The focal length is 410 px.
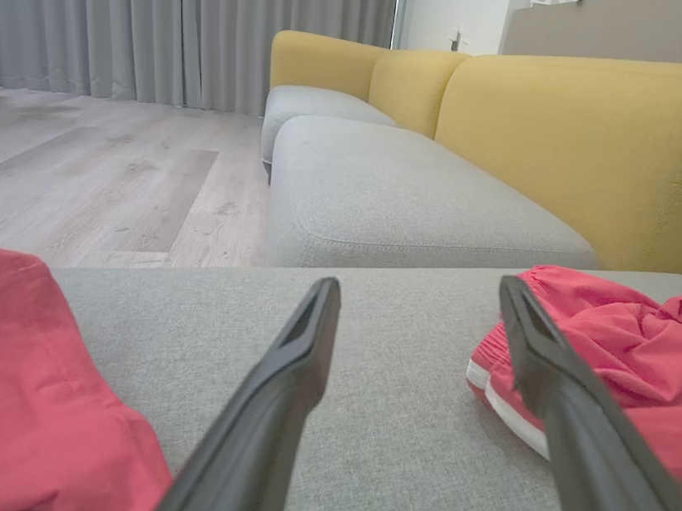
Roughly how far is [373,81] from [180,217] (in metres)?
1.633

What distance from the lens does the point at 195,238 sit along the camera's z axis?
4.233ft

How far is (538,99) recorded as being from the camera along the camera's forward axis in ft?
3.092

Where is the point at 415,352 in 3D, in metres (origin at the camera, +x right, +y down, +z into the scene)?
(0.052, 0.068, 0.280)

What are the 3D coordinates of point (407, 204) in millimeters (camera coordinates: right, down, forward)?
(110, -84, 665)

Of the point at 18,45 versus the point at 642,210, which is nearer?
the point at 642,210

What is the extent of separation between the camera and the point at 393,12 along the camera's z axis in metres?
3.253

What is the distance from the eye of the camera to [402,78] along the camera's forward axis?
1.968 metres

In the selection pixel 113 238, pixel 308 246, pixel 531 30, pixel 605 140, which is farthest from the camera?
pixel 531 30

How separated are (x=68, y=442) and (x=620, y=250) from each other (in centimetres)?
79.8

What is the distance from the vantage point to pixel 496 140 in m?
1.117

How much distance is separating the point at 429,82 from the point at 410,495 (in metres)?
1.689

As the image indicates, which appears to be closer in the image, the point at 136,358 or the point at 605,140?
the point at 136,358

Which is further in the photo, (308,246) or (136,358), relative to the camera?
(308,246)

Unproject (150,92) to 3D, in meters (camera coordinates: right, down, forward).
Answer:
(-1.397, -1.215, 3.293)

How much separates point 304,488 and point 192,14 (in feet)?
11.842

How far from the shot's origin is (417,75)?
5.791 ft

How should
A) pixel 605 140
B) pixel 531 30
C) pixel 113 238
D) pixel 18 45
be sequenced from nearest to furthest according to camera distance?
pixel 605 140 → pixel 113 238 → pixel 531 30 → pixel 18 45

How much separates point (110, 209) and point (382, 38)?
2723mm

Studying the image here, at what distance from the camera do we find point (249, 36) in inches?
126.66

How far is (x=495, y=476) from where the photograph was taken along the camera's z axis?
0.195 m

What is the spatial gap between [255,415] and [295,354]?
0.014 meters

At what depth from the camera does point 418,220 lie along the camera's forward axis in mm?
629
